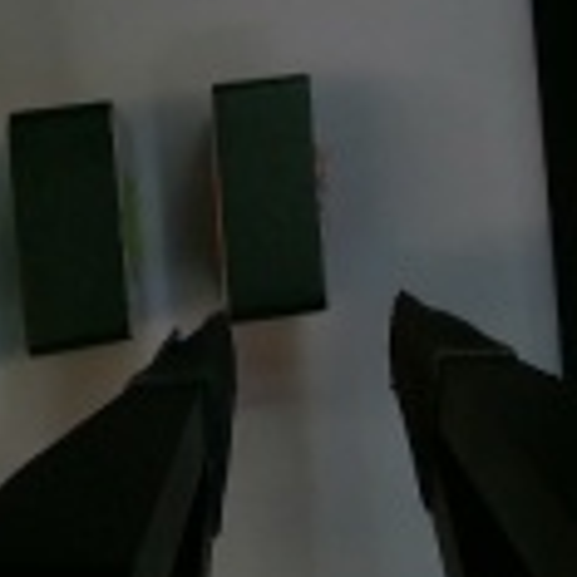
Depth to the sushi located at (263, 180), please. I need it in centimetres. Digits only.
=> 15.0
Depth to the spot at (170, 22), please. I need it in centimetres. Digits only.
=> 18.3
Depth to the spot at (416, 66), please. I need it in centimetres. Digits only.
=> 18.9
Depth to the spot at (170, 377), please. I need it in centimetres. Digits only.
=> 11.5
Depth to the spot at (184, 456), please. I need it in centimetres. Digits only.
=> 10.2
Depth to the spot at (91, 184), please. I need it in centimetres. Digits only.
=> 15.2
